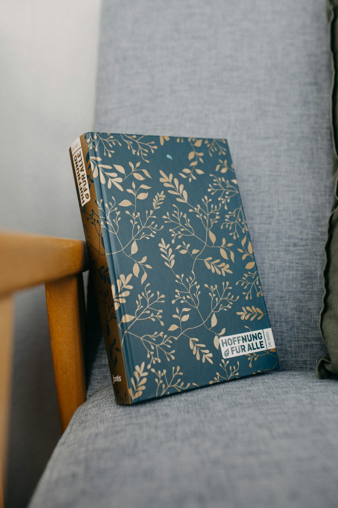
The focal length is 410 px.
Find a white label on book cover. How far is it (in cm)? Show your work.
Location: (80, 171)
Edges: (75, 140), (85, 204)
Size in pixels = √((85 − 75)² + (204 − 140)²) = 65 px
Physical size ≈ 5.4 cm
Distance = focal length × physical size ÷ size in pixels = 410 × 5.4 ÷ 65 = 34.1 cm
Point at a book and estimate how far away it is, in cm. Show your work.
Location: (170, 264)
Edges: (135, 136), (202, 386)
Size in pixels = √((202 − 135)² + (386 − 136)²) = 259 px
Physical size ≈ 20.9 cm
Distance = focal length × physical size ÷ size in pixels = 410 × 20.9 ÷ 259 = 33.1 cm
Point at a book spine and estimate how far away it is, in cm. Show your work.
Location: (100, 266)
Edges: (77, 139), (122, 403)
Size in pixels = √((122 − 77)² + (403 − 139)²) = 268 px
Physical size ≈ 21.0 cm
Distance = focal length × physical size ÷ size in pixels = 410 × 21.0 ÷ 268 = 32.1 cm
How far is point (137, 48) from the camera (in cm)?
43.7
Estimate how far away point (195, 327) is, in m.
0.33
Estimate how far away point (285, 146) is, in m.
0.42
